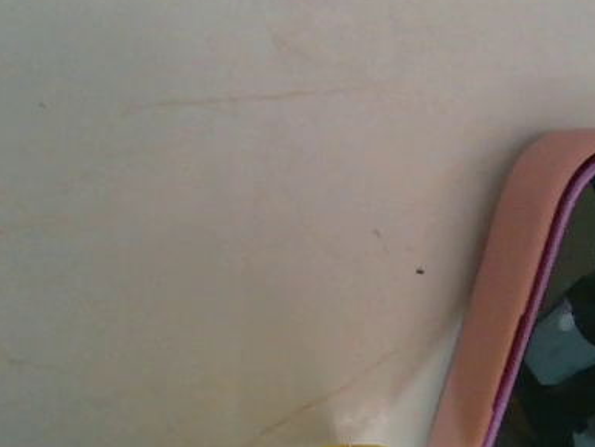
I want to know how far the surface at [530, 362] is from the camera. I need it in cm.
9 centimetres

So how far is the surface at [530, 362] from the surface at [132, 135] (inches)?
3 inches

